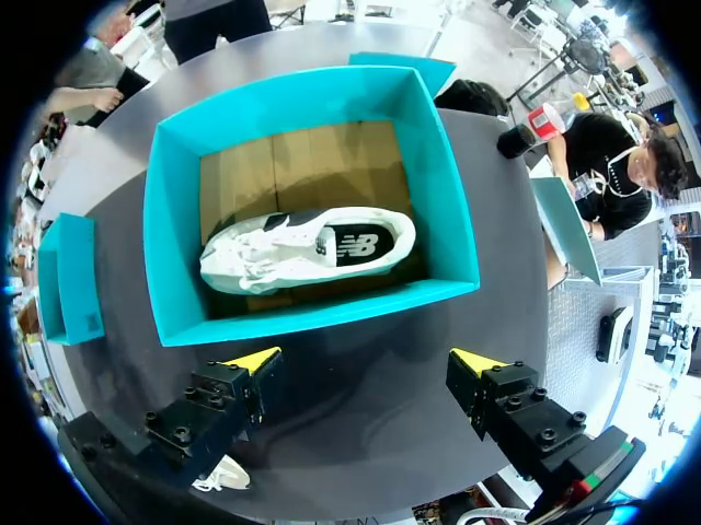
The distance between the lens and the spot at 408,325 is 36.1 centimeters.
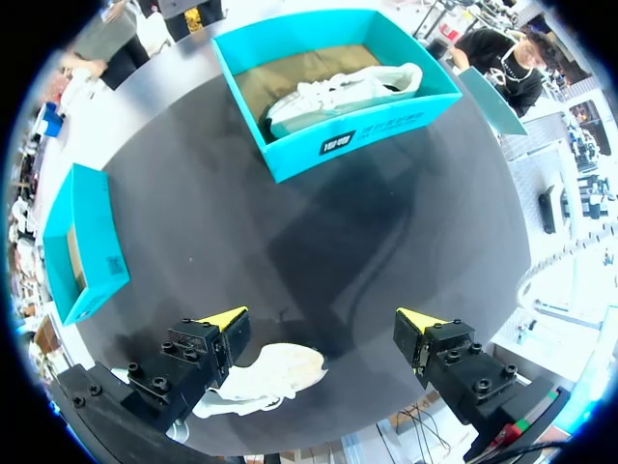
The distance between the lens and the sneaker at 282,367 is 28.0 centimeters.
